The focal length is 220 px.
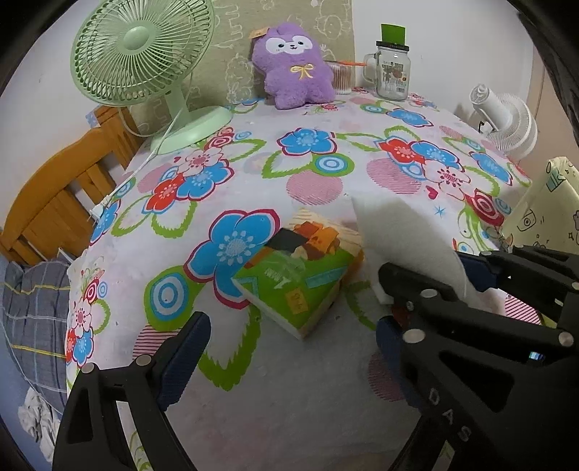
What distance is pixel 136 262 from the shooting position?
0.587 ft

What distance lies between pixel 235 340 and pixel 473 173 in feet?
1.07

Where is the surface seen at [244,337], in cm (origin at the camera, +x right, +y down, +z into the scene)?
(-3.0, 5.4, 13.4)

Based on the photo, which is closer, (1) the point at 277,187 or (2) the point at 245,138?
(1) the point at 277,187

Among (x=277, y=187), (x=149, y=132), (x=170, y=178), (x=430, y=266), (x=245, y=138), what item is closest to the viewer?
(x=430, y=266)

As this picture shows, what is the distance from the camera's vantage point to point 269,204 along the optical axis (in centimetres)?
20.0

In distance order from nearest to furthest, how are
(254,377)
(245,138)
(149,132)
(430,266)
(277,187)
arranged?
(430,266), (254,377), (277,187), (245,138), (149,132)

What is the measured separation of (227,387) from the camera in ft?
0.38

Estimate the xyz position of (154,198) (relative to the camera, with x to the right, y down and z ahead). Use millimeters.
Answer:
(-174, -70, 238)

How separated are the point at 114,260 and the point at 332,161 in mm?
267

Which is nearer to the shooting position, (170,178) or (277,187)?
(277,187)

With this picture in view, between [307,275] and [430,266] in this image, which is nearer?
[430,266]

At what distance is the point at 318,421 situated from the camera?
9.9 cm

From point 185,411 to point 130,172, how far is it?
0.39 m

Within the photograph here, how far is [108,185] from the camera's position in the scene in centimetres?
43.1

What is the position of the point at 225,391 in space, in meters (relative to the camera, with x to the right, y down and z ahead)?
(-0.041, 0.085, 0.113)

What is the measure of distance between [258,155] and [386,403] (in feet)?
0.91

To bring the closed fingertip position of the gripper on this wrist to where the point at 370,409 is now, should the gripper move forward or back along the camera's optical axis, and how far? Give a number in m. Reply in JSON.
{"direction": "back", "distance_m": 0.031}

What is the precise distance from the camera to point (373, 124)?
0.29 meters

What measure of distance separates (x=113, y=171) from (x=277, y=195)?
549 mm

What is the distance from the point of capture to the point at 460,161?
0.22m

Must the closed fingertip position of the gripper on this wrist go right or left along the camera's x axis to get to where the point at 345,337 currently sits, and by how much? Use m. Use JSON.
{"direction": "right", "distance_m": 0.033}

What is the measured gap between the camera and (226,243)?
0.18 m

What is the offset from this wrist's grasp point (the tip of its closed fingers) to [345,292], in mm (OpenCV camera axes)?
(36, -9, 13)

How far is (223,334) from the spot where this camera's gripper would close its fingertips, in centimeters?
4.9

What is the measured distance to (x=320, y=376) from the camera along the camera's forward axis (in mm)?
115

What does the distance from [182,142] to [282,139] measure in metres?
0.18
